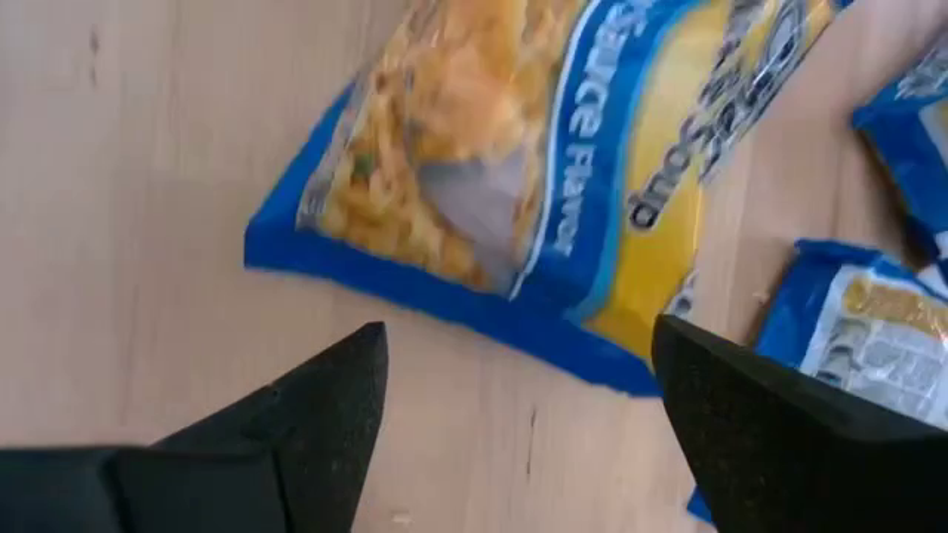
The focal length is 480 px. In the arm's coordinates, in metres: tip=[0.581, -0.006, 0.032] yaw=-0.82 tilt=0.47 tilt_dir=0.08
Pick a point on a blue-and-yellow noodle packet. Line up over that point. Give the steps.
Blue-and-yellow noodle packet: at (899, 123)
Spot straight below the gripper: (472, 329)
Gap right in the image ~ 0.170 m
Gap up in the image ~ 0.075 m
Image right, in the arm's axes = (cos(yaw), sin(yaw)) = (cos(-0.82), sin(-0.82)) = (0.682, -0.731)
Image up, in the arm's axes = (-sin(yaw), cos(yaw)) = (0.731, 0.682)
Move = gap right * image right + gap up * image up = 0.170 * (0.682, -0.731) + 0.075 * (0.731, 0.682) = (0.171, -0.073) m
Target = tip + move = (0.581, -0.006) + (0.171, -0.073) = (0.752, -0.079) m
Distance to move = sqrt(0.171**2 + (-0.073)**2) = 0.186 m
Lined up before moving (within 0.02 m)? 0.186 >= 0.02, so no
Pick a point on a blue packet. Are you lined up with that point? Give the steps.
Blue packet: at (853, 332)
Spot straight below the gripper: (472, 329)
Gap right in the image ~ 0.138 m
Gap up in the image ~ -0.004 m
Image right, in the arm's axes = (cos(yaw), sin(yaw)) = (cos(-0.82), sin(-0.82)) = (0.682, -0.731)
Image up, in the arm's axes = (-sin(yaw), cos(yaw)) = (0.731, 0.682)
Move = gap right * image right + gap up * image up = 0.138 * (0.682, -0.731) + (-0.004) * (0.731, 0.682) = (0.091, -0.104) m
Target = tip + move = (0.581, -0.006) + (0.091, -0.104) = (0.672, -0.110) m
Distance to move = sqrt(0.091**2 + (-0.104)**2) = 0.138 m
Lined up (within 0.02 m)? 0.138 >= 0.02, so no
